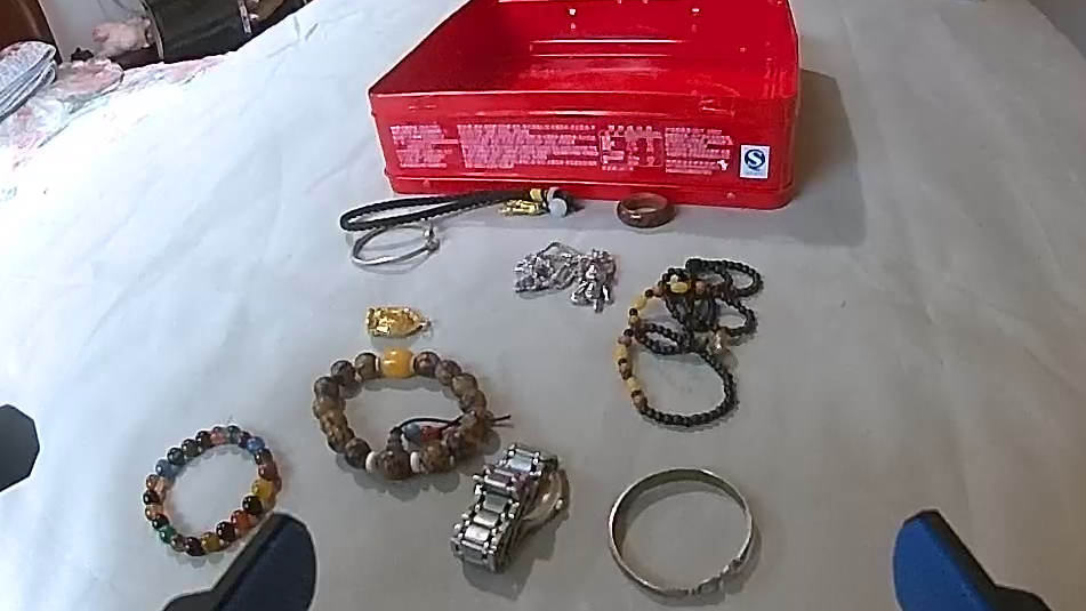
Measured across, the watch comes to 2.8 centimeters.
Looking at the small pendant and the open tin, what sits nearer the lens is the small pendant.
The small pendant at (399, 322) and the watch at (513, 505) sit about 12.5 centimeters from each other.
